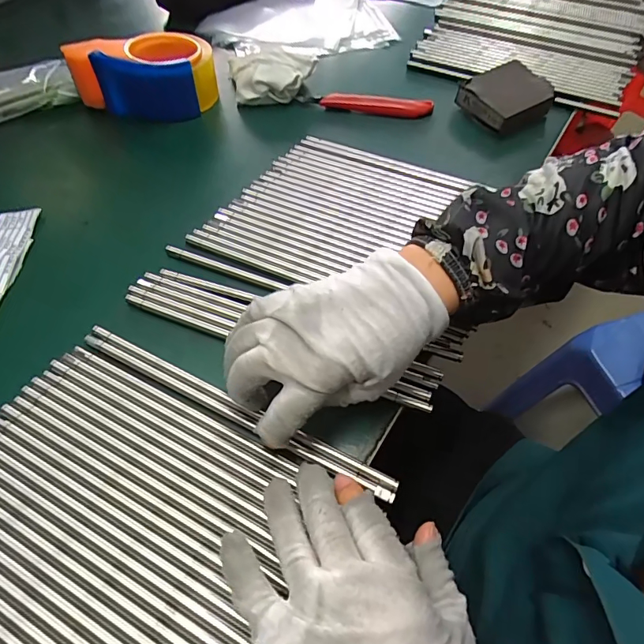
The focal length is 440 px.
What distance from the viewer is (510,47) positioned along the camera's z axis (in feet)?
1.784

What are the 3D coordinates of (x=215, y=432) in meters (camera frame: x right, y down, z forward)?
(-0.069, 0.072, 0.288)

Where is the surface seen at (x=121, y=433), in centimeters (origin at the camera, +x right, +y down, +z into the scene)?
(-13.1, 7.3, 28.9)

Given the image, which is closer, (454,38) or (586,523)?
(586,523)

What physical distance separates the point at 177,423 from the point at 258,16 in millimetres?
569

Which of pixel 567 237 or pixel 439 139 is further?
pixel 439 139

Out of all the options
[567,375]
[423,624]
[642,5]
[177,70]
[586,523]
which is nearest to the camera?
[423,624]

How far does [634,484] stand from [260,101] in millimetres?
476

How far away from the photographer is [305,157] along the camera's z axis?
439mm

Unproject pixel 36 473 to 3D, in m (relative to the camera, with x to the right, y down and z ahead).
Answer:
(-0.177, 0.094, 0.275)

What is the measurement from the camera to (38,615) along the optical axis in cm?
23.4

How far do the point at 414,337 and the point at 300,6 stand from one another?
0.616 metres

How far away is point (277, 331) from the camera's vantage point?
259 mm

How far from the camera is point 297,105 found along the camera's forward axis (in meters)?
0.494

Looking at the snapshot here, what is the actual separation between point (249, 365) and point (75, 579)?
0.493 ft

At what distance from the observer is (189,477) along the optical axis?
273 millimetres

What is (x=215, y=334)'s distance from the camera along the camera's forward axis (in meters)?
0.331

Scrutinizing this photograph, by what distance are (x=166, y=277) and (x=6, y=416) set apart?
144 millimetres

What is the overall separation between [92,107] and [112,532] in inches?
17.58

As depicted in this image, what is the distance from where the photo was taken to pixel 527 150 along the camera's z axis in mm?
451

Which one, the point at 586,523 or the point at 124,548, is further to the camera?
the point at 124,548

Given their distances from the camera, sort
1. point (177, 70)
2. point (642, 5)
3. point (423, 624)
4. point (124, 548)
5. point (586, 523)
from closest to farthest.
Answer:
point (423, 624)
point (586, 523)
point (124, 548)
point (177, 70)
point (642, 5)

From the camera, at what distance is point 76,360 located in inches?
12.50
